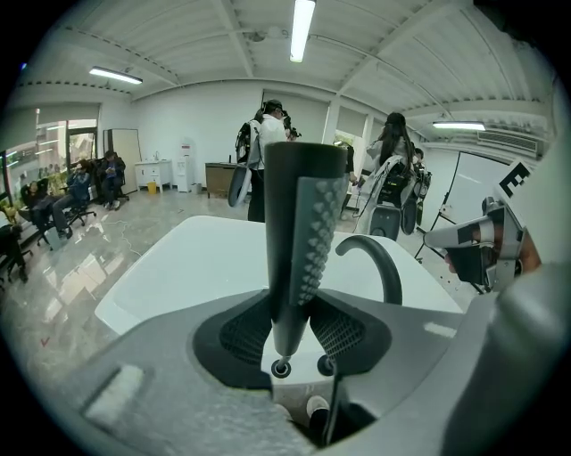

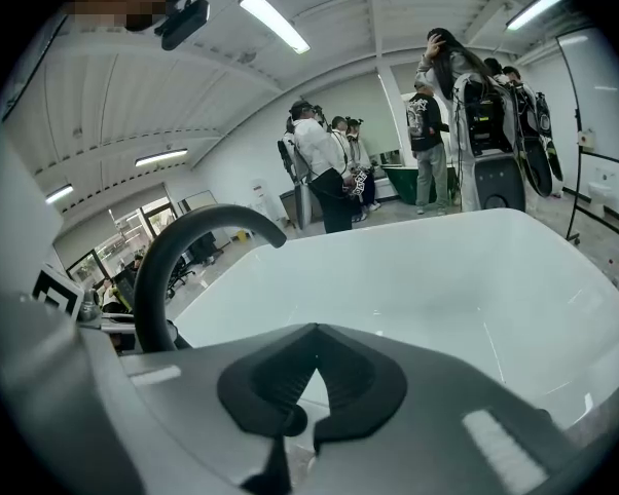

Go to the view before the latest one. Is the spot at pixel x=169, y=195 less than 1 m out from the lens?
No
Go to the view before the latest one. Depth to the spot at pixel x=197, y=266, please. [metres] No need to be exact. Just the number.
0.45
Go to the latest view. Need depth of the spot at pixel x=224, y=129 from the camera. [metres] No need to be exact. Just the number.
2.86
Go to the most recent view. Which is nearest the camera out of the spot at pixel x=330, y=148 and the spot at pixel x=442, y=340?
spot at pixel x=442, y=340
